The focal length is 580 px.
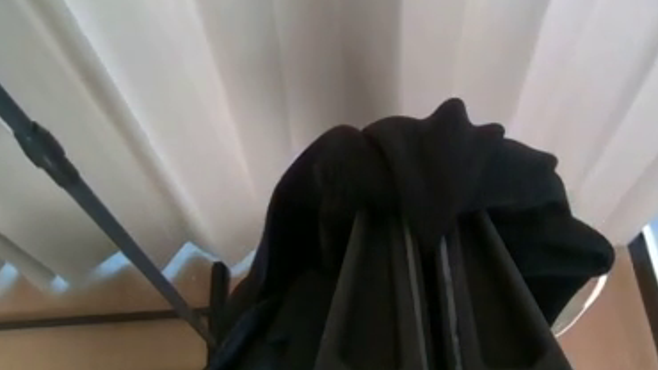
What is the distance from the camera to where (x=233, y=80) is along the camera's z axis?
0.830 meters

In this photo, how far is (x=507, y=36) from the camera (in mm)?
732

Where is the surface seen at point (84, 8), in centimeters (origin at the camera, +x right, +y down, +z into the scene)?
(-26.8, -19.5, 66.3)

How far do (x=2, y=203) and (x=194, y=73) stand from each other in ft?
1.401

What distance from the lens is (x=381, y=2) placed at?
0.674 meters

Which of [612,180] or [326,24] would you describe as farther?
[612,180]

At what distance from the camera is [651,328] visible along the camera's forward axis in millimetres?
1289

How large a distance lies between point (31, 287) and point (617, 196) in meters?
1.320

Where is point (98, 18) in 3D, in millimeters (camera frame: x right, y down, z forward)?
(-262, -190, 687)

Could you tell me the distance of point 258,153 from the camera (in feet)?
3.343

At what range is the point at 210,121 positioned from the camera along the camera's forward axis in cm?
95.8

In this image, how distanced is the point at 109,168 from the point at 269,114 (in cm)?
32.8

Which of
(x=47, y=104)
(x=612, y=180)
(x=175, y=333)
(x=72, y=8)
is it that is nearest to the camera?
(x=72, y=8)

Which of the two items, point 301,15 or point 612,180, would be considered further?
point 612,180

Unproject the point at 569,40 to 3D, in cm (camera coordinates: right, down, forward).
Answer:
(31.5, -19.0, 73.8)

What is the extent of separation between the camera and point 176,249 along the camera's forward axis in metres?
1.362

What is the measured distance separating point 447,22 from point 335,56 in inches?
6.24

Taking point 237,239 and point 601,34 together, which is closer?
point 601,34

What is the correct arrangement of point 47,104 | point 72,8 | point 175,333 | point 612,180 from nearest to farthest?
point 72,8 → point 47,104 → point 612,180 → point 175,333

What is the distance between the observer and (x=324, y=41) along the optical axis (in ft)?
2.470

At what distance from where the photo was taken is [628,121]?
88.8 centimetres

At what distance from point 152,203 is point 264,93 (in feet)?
1.539

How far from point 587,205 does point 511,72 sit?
0.493 meters
